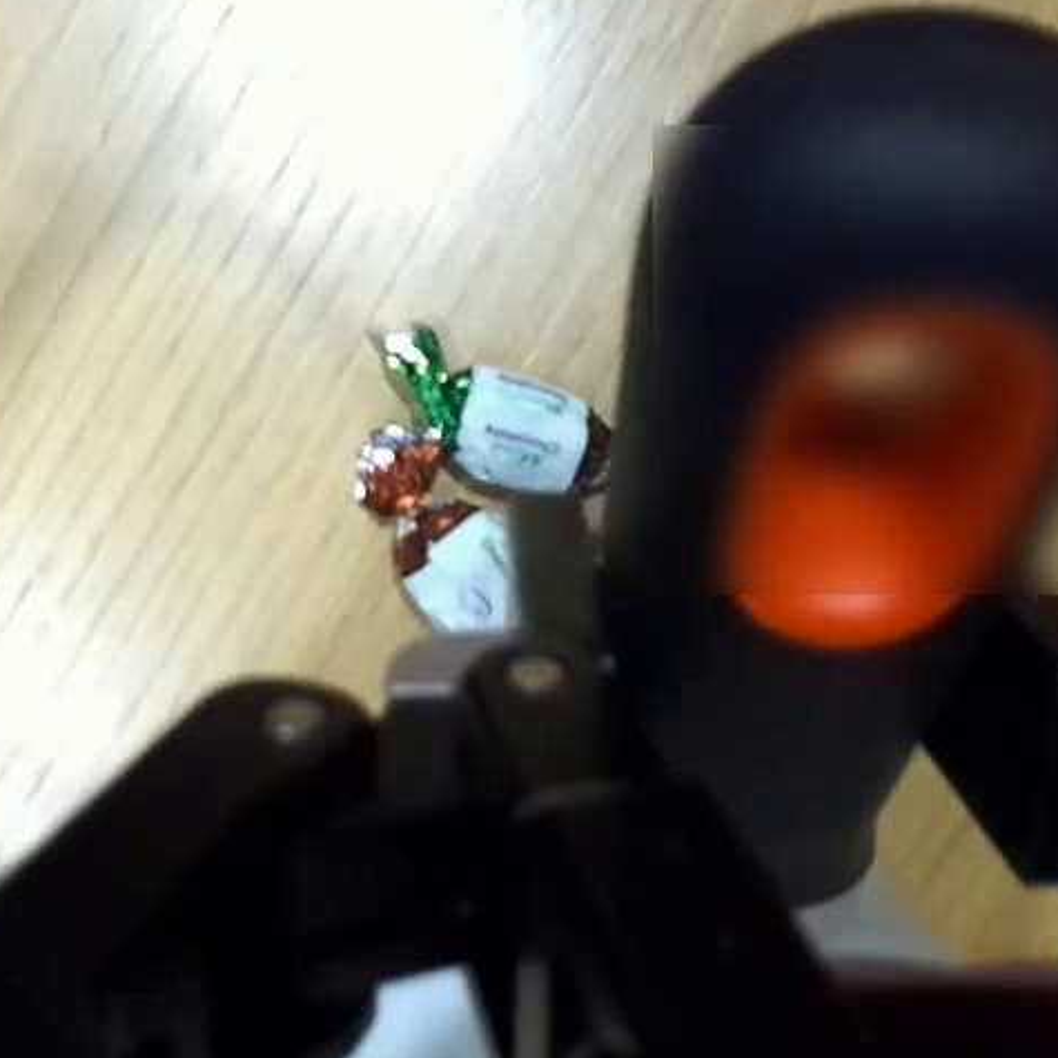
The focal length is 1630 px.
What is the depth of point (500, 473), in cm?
28.8
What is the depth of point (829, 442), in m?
0.117
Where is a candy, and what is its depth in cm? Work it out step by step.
Position in the image: (526, 437)
Opposite edges: (461, 475), (509, 372)
Span in the image = sqrt((509 - 461)^2 + (475 - 372)^2) = 114 px
True span ≈ 2.0 cm
Distance = focal length * true span / span in the image = 1630 * 2.0 / 114 = 28.6 cm
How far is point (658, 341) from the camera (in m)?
0.124
